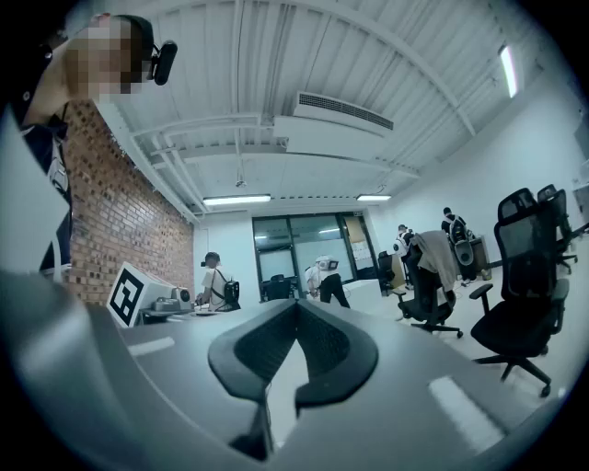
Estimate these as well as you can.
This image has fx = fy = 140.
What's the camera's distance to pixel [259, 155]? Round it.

1.8 metres

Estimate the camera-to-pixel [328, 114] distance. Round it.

1.2 metres

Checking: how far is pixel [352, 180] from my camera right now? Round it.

3.1 metres

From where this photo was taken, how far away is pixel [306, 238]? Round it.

3.7 metres

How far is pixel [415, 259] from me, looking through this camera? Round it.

1.0 metres

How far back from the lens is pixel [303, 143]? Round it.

1.6 metres

